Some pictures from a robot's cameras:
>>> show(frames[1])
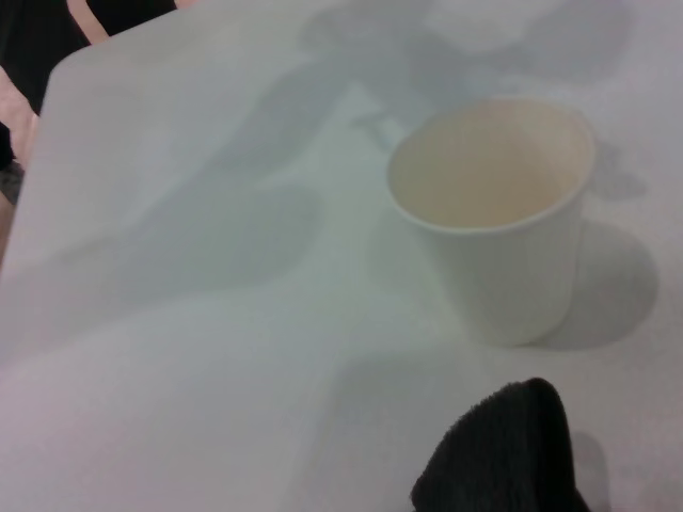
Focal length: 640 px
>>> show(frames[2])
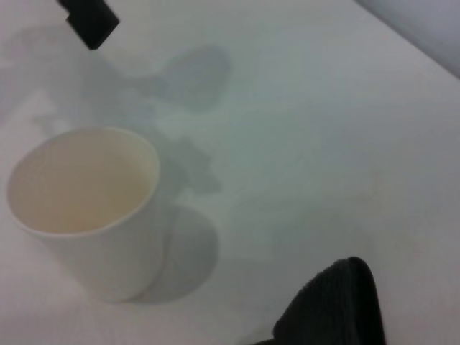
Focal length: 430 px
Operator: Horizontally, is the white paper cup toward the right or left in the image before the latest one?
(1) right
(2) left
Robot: (1) right
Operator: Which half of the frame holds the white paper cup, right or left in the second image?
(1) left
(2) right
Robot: (1) left
